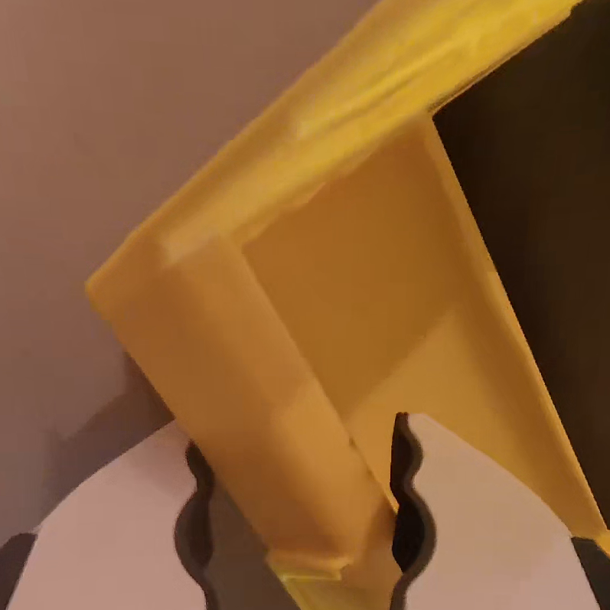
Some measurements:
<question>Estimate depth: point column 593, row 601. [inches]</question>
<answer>3.0</answer>
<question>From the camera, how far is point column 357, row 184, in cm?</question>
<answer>18.8</answer>
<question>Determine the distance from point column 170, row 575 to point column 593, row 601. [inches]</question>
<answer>2.3</answer>
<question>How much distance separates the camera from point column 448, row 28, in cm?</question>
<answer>10.0</answer>
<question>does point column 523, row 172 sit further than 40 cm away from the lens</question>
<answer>no</answer>
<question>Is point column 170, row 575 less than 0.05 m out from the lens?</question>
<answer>no</answer>
